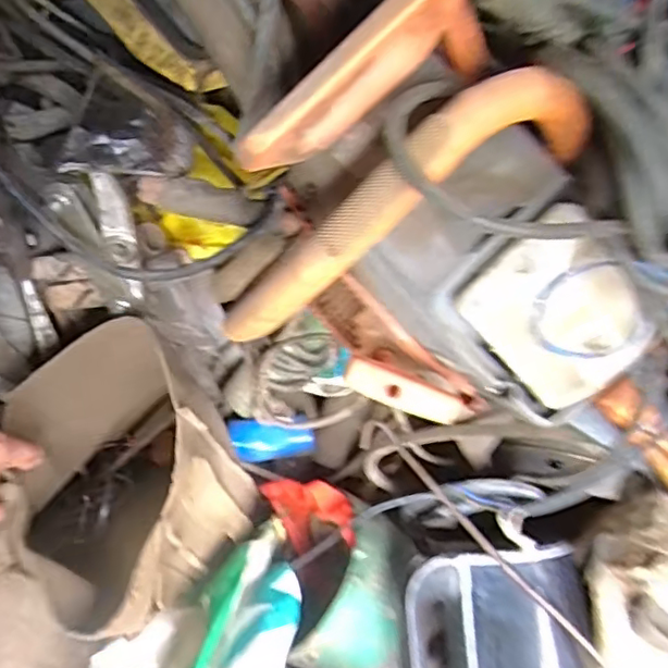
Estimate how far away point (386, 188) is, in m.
0.324
